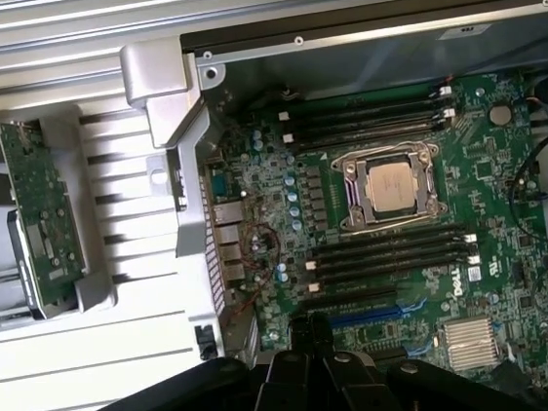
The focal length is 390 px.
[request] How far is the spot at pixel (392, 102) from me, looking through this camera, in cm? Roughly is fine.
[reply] 35 centimeters
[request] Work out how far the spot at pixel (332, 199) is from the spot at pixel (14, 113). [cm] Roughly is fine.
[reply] 32 centimeters
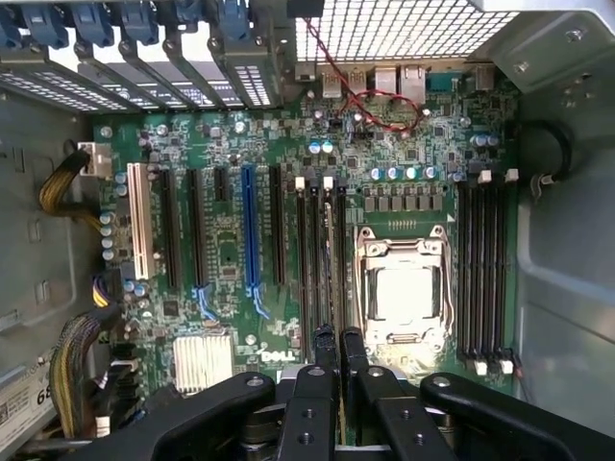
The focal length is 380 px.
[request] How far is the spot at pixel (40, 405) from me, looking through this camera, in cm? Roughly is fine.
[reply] 23 centimeters
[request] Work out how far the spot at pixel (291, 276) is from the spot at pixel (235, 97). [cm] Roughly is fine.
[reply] 14 centimeters
